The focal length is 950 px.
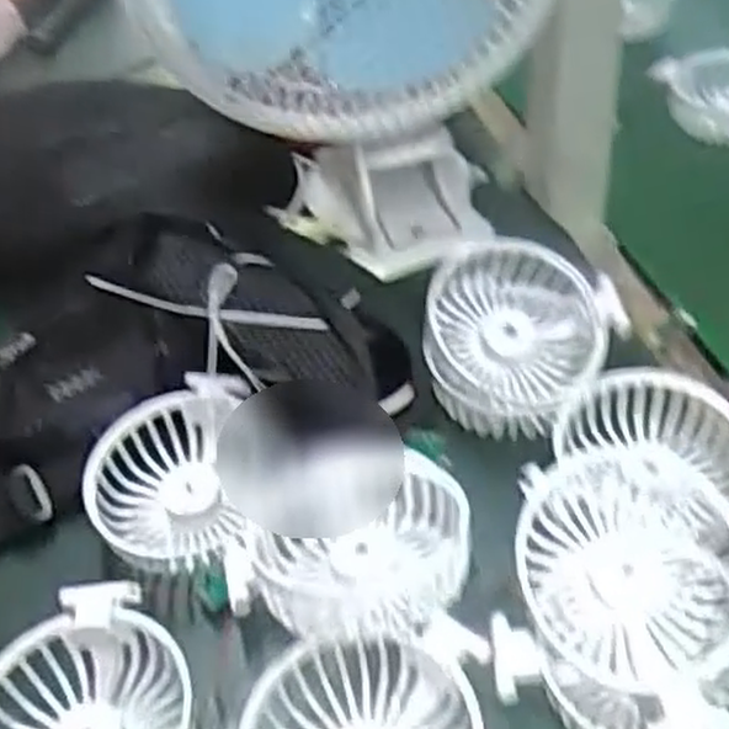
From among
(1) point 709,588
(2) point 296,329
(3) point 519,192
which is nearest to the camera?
(1) point 709,588

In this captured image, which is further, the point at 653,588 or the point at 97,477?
the point at 97,477

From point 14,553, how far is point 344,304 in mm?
195

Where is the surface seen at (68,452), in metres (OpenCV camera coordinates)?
(-0.149, 0.043, 0.492)

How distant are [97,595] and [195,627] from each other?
4.9 centimetres

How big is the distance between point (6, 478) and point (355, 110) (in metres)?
0.257

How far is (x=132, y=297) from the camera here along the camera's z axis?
1.578 feet

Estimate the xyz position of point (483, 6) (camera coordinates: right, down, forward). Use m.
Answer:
(0.062, -0.187, 0.475)

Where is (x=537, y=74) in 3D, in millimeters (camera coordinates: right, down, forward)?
(112, -188, 593)

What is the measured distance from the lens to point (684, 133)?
2.108 ft

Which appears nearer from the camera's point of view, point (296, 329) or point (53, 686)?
point (53, 686)

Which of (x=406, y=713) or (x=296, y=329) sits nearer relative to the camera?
(x=406, y=713)

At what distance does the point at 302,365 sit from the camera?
46.6 cm

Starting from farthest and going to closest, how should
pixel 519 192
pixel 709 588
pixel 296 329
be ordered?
pixel 519 192, pixel 296 329, pixel 709 588

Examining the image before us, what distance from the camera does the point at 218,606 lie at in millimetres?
442

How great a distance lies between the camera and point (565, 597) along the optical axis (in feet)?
1.283

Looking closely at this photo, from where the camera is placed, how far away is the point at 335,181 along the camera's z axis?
0.655 m

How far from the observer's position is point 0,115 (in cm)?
64.1

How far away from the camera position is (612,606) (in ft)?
1.273

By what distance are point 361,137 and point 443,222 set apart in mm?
95

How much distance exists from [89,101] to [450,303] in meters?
0.302

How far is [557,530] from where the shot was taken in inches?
15.86

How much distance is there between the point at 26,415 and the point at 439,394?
0.211 metres
